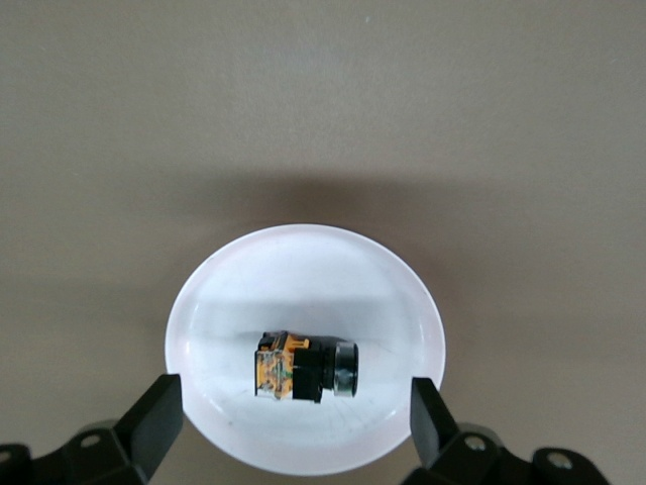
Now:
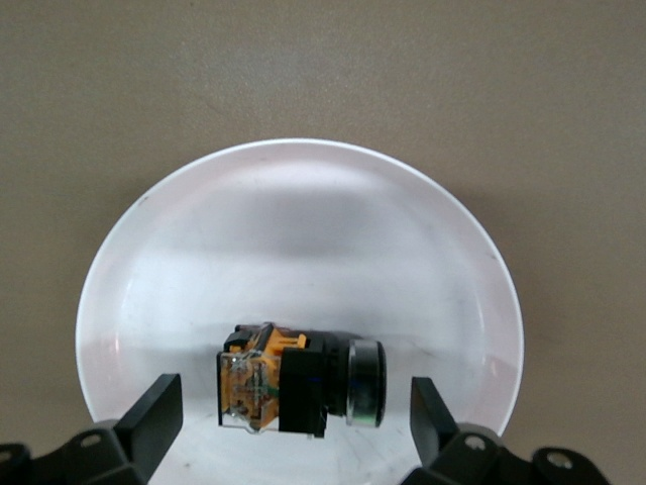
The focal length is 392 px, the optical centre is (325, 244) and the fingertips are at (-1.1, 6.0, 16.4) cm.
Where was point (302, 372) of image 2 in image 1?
[307, 363]
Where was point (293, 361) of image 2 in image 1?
[301, 356]
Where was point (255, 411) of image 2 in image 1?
[278, 387]
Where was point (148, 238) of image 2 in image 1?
[209, 279]
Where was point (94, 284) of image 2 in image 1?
[177, 309]
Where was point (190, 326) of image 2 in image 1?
[233, 333]
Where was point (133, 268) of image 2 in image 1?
[199, 297]
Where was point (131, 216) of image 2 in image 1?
[202, 269]
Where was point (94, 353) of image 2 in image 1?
[174, 350]
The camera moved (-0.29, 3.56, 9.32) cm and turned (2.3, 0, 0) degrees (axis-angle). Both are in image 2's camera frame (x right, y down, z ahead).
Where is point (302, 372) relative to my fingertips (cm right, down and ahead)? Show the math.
Match in image 1: (307, 363)
Lens distortion: small
With the camera's turn undone = (307, 363) rotated by (-2.3, 0, 0) degrees = (307, 380)
Disparity in y = 380 − 372 = 8 px, too small to triangulate
Depth by eye ≈ 15.3 cm
Right of the camera = (x − centre x) × depth / focal length = (302 − 325) × 15.3 / 392 = -0.9 cm
Down from the camera = (y − centre y) × depth / focal length = (372 − 244) × 15.3 / 392 = 5.0 cm
Offset = (right, down, depth) − fingertips = (-0.9, 5.0, 15.3) − (-1.1, 6.0, 16.4) = (0.2, -1.0, -1.1) cm
Is that point where the fingertips would close? maybe
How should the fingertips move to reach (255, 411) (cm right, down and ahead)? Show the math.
Match in image 1: (278, 387)
Lens distortion: small
With the camera's turn undone = (278, 387) rotated by (-2.3, 0, 0) degrees = (277, 405)
Disparity in x = 277 − 255 = 22 px
Pixels from centre = 277 − 325 = -48 px
Depth = (focal length × move right − pixels from centre × move ahead) / disparity = (392 × (-0.29) − (-48) × 9.32) / 22 = (-113.68 − (-447.36)) / 22 = 333.68 / 22 = 15.2 cm
Right of the camera = (x − centre x) × depth / focal length = (255 − 325) × 15.2 / 392 = -2.7 cm
Down from the camera = (y − centre y) × depth / focal length = (411 − 244) × 15.2 / 392 = 6.5 cm
Offset = (right, down, depth) − fingertips = (-2.7, 6.5, 15.2) − (-1.1, 6.0, 16.4) = (-1.6, 0.5, -1.2) cm
Is that point where the fingertips would close? yes
